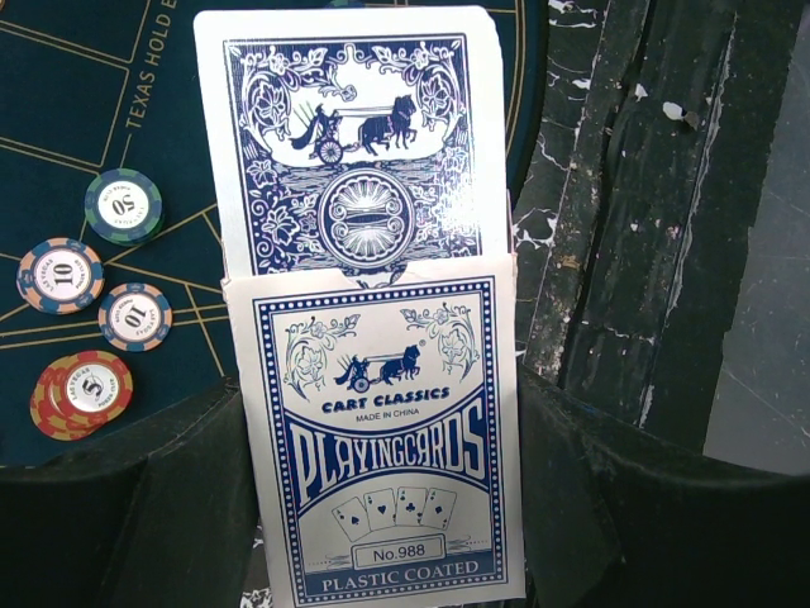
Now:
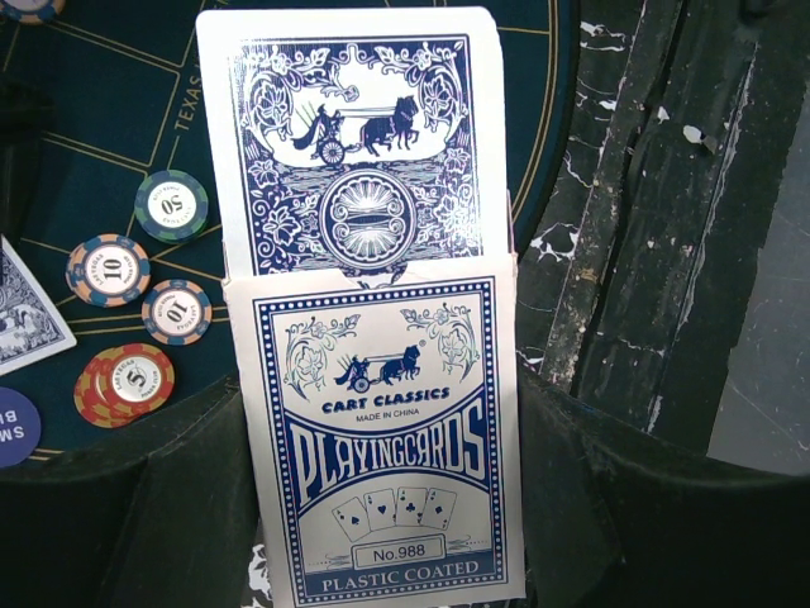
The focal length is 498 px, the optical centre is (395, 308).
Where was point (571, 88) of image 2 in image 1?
[541, 67]
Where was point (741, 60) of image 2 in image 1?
[720, 31]
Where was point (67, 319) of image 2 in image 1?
[19, 329]
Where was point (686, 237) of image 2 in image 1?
[671, 218]
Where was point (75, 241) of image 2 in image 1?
[25, 247]
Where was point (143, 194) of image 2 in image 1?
[92, 195]
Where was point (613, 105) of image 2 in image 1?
[587, 84]
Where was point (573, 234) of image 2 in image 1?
[552, 220]
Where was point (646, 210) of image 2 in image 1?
[627, 192]
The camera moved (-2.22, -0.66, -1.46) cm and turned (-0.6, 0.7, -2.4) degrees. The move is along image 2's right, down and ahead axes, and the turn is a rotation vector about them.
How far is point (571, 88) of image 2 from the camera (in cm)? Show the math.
Same point in image 1: (541, 67)
Lens distortion: small
Without the rotation = (541, 67) rotated by (0.6, -0.7, 2.4) degrees = (545, 68)
Shift in x = 545 - 571 = -26 px
Pixels from centre = 545 - 395 = 150 px
Depth = (focal length * move right - pixels from centre * move ahead) / shift = (498 * (-2.22) - 150 * (-1.46)) / (-26) = (-1105.56 - (-219)) / (-26) = -886.56 / (-26) = 34.1 cm
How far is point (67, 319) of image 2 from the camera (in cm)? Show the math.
Same point in image 1: (19, 329)
Lens distortion: small
Without the rotation = (19, 329) rotated by (0.6, -0.7, 2.4) degrees = (9, 308)
Shift in x = 9 - 67 = -58 px
Pixels from centre = 9 - 395 = -386 px
Depth = (focal length * move right - pixels from centre * move ahead) / shift = (498 * (-2.22) - (-386) * (-1.46)) / (-58) = (-1105.56 - 563.56) / (-58) = -1669.12 / (-58) = 28.8 cm
